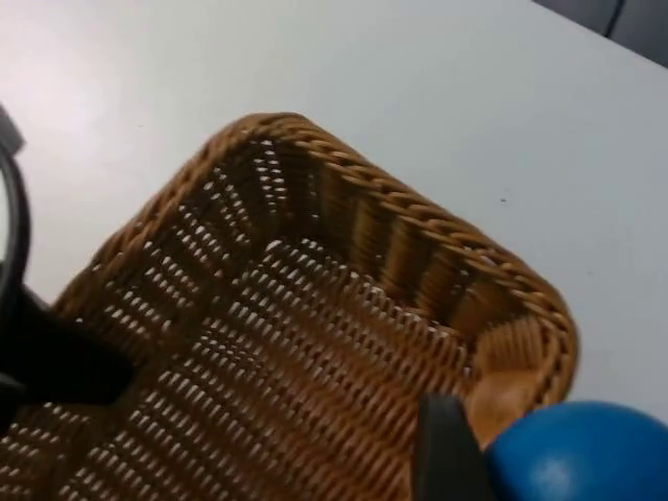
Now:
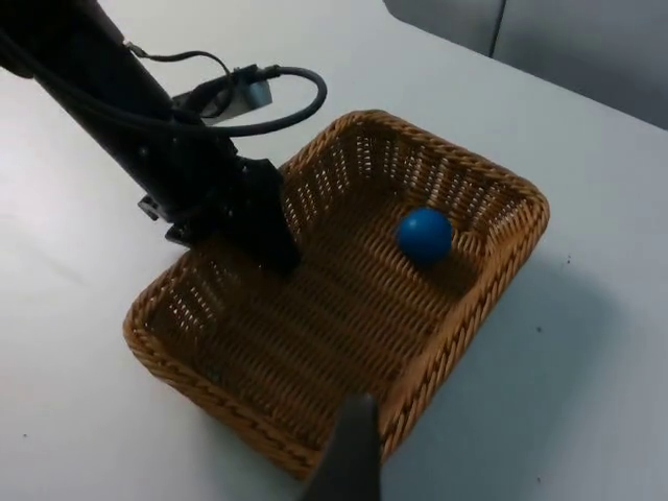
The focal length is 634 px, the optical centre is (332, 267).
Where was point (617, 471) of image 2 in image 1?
out of view
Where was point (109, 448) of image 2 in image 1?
out of view
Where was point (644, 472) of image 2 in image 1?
out of view
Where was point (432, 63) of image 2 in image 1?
[562, 53]
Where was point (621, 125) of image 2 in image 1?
out of view
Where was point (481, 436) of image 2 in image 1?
out of view
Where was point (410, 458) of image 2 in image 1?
out of view
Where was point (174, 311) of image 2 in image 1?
out of view
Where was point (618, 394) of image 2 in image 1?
out of view
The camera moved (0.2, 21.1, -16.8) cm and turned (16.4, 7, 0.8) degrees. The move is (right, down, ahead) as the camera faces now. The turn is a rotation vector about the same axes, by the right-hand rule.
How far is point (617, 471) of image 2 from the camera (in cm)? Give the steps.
Same point in image 1: out of view, so can't triangulate
Estimated depth ≈ 43.6 cm
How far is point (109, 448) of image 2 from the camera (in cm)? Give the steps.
Same point in image 1: out of view, so can't triangulate
Estimated depth ≈ 43.2 cm
